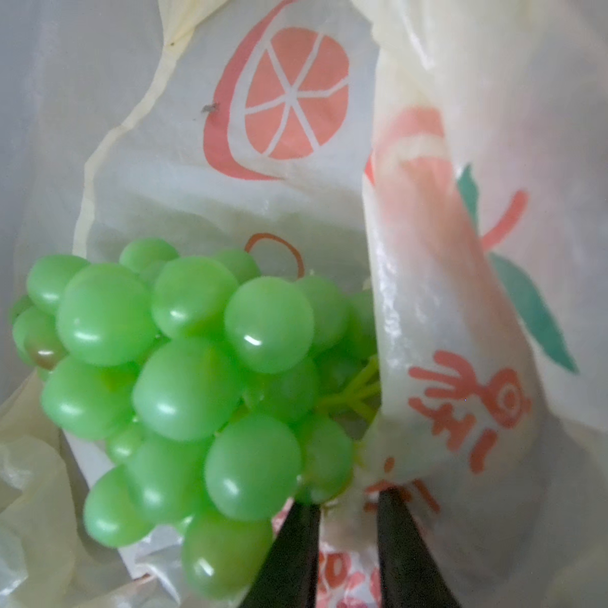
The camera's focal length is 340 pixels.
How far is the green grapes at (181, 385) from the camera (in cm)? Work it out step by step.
Real size ≈ 2.2 cm
Opposite edges: (151, 355), (222, 425)
Size in pixels = √((222 − 151)² + (425 − 355)²) = 100 px
Distance = focal length × real size / size in pixels = 340 × 2.2 / 100 = 7.5 cm
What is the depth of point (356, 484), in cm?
8.6
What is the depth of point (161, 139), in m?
0.127
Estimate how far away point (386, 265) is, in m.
0.071
